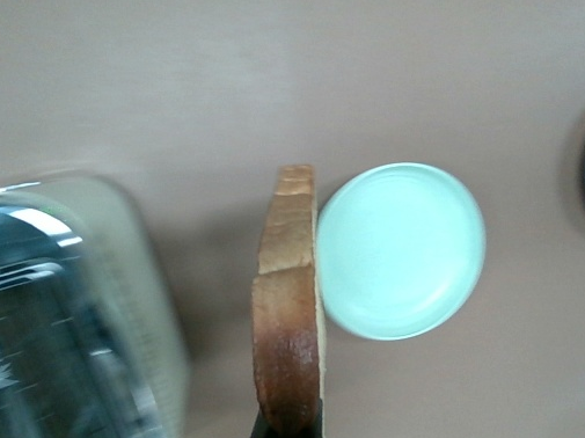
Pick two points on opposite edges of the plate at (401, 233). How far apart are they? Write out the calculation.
Physical size ~ 19.8 cm
Edge pixels: (400, 163), (400, 338)
Size in the image = 338 - 163 = 175 px
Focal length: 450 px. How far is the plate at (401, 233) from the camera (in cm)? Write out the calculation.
Depth = focal length * physical size / size in the image = 450 * 19.8 / 175 = 50.9 cm
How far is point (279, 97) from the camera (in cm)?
44.8
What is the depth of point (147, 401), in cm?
30.6
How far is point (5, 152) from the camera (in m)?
0.408
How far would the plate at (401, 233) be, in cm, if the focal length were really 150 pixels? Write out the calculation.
Depth = focal length * physical size / size in the image = 150 * 19.8 / 175 = 17.0 cm
